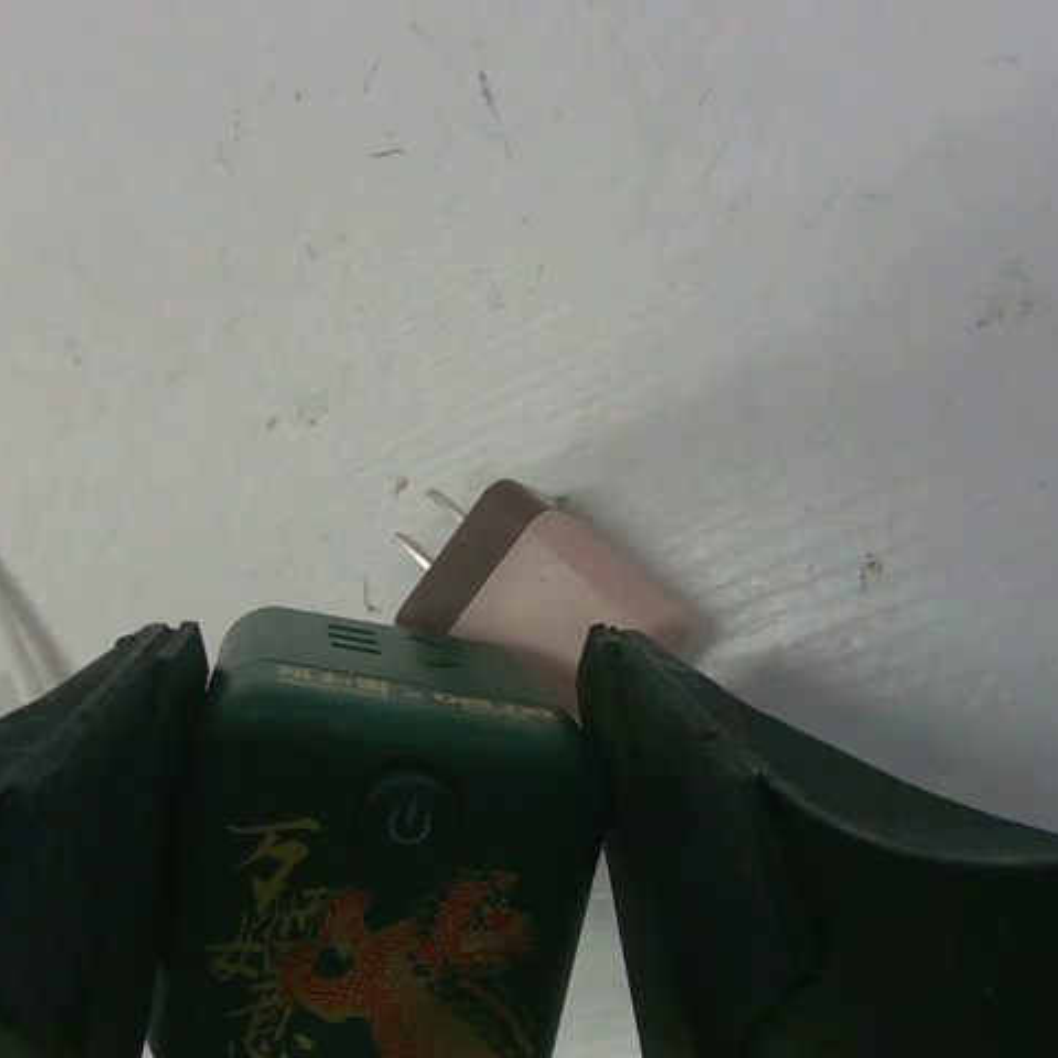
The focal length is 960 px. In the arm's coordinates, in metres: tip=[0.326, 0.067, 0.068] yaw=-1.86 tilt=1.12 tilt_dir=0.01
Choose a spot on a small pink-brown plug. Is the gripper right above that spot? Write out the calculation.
Small pink-brown plug: pixel (554, 585)
Where the gripper would land: (390, 644)
Error right in the picture: about 0.011 m
Error up in the picture: about 0.013 m
Picture right, in the arm's axes = (cos(yaw), sin(yaw)) = (cos(-1.86), sin(-1.86)) = (-0.285, -0.958)
Picture up, in the arm's axes = (-sin(yaw), cos(yaw)) = (0.958, -0.285)
Move = error right * picture right + error up * picture up = 0.011 * (-0.285, -0.958) + 0.013 * (0.958, -0.285) = (0.009, -0.014) m
Target = tip + move = (0.326, 0.067) + (0.009, -0.014) = (0.335, 0.053) m
Distance to move = sqrt(0.009^2 + (-0.014)^2) = 0.017 m
Lined up (within 0.02 m)? 0.017 < 0.02, so yes
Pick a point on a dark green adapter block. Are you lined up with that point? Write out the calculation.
Dark green adapter block: pixel (386, 884)
Where the gripper would land: (390, 644)
Error right in the picture: about 0.012 m
Error up in the picture: about -0.031 m
Picture right, in the arm's axes = (cos(yaw), sin(yaw)) = (cos(-1.86), sin(-1.86)) = (-0.285, -0.958)
Picture up, in the arm's axes = (-sin(yaw), cos(yaw)) = (0.958, -0.285)
Move = error right * picture right + error up * picture up = 0.012 * (-0.285, -0.958) + (-0.031) * (0.958, -0.285) = (-0.033, -0.003) m
Target = tip + move = (0.326, 0.067) + (-0.033, -0.003) = (0.293, 0.064) m
Distance to move = sqrt((-0.033)^2 + (-0.003)^2) = 0.033 m
Lined up (within 0.02 m)? 0.033 >= 0.02, so no
